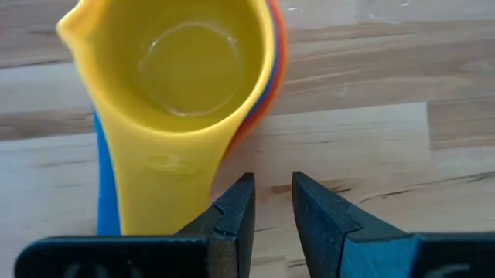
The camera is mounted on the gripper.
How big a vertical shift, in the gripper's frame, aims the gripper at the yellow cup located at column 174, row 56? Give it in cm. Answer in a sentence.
The vertical component of the yellow cup located at column 174, row 56's offset from the gripper axis, in the wrist image, is 5.0 cm up.

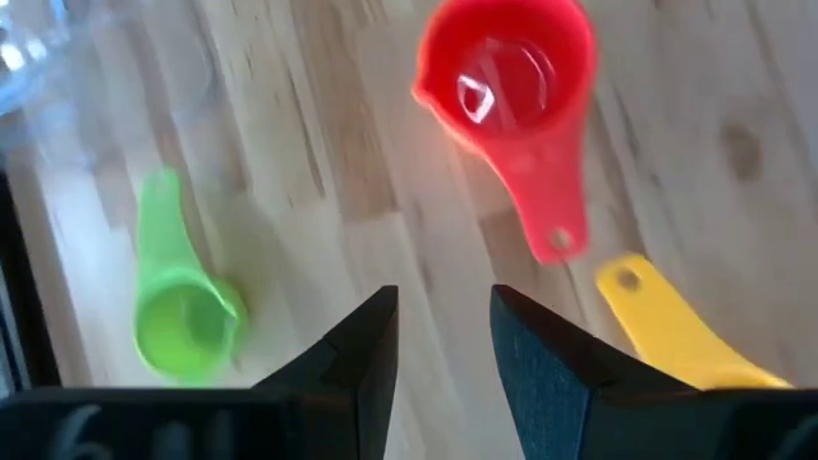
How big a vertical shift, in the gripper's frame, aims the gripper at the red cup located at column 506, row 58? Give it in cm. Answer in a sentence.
The vertical component of the red cup located at column 506, row 58's offset from the gripper axis, in the wrist image, is 7.0 cm up.

